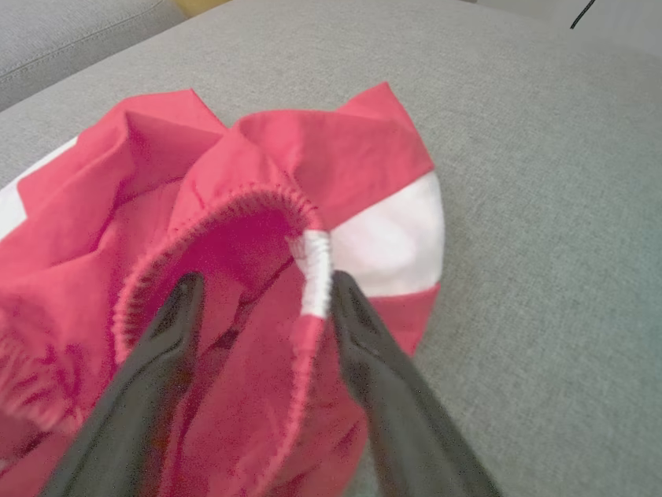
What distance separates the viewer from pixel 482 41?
35.6 centimetres

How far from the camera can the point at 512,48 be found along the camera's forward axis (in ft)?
1.153

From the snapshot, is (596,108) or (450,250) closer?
(450,250)

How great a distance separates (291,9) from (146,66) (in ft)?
0.565

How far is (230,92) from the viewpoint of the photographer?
25.6 cm

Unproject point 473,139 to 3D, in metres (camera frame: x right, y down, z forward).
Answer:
(0.085, -0.067, 0.251)

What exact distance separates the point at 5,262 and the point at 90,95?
0.208 metres

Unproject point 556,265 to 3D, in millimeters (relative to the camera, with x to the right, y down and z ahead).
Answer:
(104, 8, 198)

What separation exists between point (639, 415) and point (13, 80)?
0.557 m

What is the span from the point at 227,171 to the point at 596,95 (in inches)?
12.34

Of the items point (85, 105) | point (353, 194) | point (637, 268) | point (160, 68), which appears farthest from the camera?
point (160, 68)

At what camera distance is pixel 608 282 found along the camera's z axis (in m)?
0.198

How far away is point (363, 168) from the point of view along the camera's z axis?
0.487 ft

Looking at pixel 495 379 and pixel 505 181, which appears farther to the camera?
pixel 505 181

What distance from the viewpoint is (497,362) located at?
16.0cm

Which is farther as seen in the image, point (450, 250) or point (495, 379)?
point (450, 250)

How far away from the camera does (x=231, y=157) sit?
0.116 m

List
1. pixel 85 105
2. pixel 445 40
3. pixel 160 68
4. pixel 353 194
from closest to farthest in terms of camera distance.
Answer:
1. pixel 353 194
2. pixel 85 105
3. pixel 160 68
4. pixel 445 40

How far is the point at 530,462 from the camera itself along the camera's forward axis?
140mm

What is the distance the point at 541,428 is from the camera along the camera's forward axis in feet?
0.487

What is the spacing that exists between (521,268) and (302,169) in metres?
0.119

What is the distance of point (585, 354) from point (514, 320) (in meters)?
0.030

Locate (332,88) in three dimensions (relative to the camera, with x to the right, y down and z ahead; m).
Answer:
(0.001, -0.111, 0.270)
